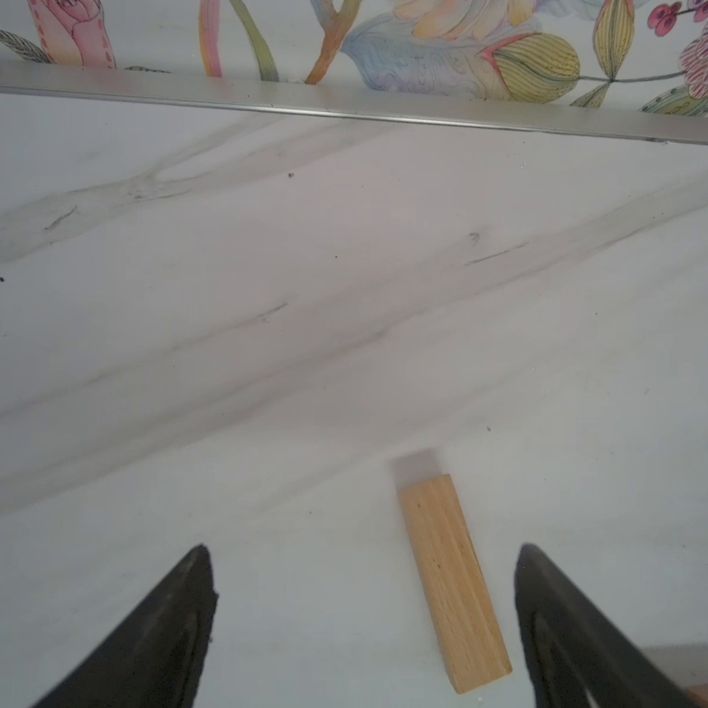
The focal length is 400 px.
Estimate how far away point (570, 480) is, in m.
0.20
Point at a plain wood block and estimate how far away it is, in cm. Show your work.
Pixel: (463, 615)
Opposite edges: (425, 592), (482, 574)
Size in the image = √((482 − 425)² + (592 − 574)²) = 60 px
Physical size ≈ 2.5 cm
Distance from the camera = focal length × physical size ÷ size in the image = 400 × 2.5 ÷ 60 = 16.7 cm
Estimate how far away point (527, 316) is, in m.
0.22
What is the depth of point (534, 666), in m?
0.09
